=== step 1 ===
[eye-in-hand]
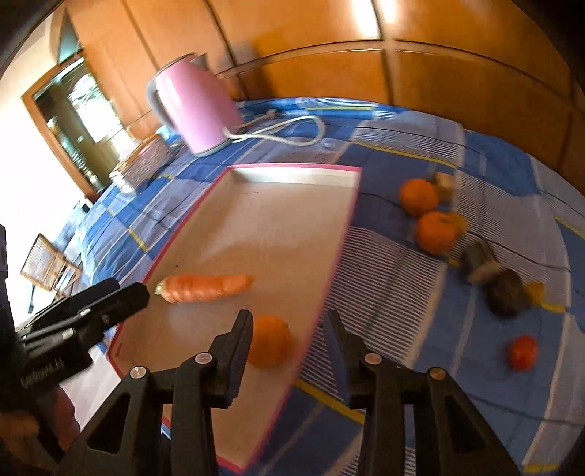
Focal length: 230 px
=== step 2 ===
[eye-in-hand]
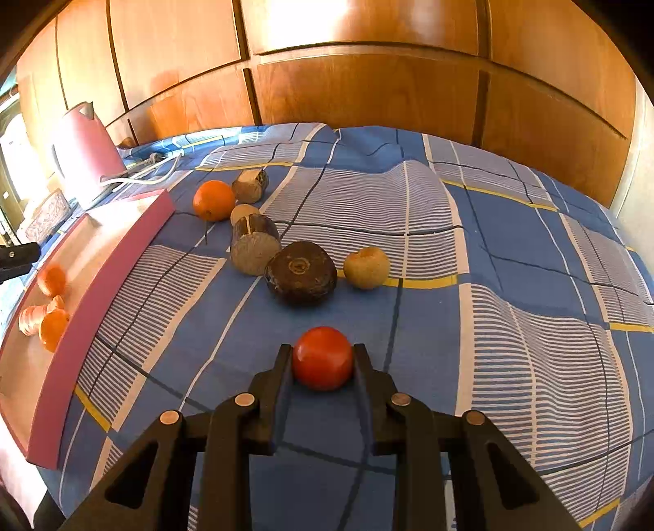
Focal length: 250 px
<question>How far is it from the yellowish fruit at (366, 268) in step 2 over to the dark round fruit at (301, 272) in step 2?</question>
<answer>Around 3.7 cm</answer>
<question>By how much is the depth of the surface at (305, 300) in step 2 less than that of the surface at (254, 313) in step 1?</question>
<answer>5.3 cm</answer>
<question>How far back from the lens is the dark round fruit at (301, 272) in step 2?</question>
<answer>Around 13.8 cm</answer>
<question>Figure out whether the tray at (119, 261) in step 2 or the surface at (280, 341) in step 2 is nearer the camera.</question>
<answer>The surface at (280, 341) in step 2</answer>
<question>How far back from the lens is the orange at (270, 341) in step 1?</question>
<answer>Around 14.4 cm</answer>
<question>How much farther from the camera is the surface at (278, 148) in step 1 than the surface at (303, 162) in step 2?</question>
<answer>8.2 cm</answer>
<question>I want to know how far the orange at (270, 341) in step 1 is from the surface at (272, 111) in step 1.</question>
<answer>Around 52.9 cm</answer>
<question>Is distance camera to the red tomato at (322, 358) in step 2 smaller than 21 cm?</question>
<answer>Yes</answer>
